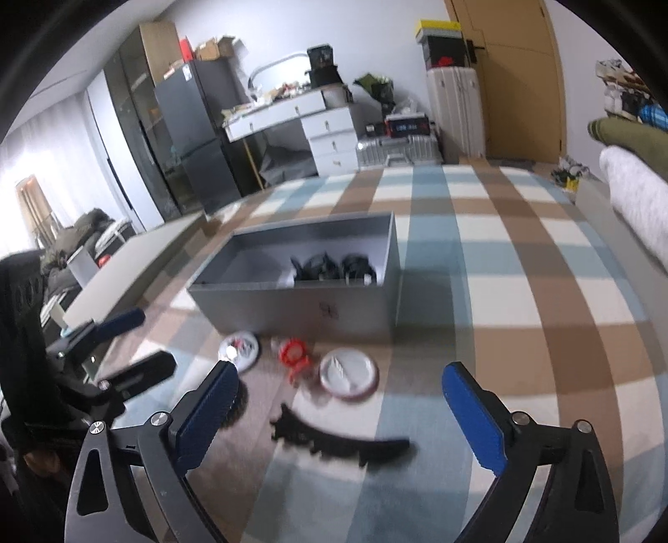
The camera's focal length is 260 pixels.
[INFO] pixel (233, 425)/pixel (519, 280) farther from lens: Pixel (519, 280)
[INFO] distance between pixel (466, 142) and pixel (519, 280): 58.5 inches
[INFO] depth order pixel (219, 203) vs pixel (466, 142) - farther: Pixel (219, 203)
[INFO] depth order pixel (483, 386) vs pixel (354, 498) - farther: Pixel (483, 386)
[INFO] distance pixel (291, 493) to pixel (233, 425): 2.8 inches
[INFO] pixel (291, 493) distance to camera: 4.8 inches
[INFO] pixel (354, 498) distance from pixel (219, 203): 92.4 inches
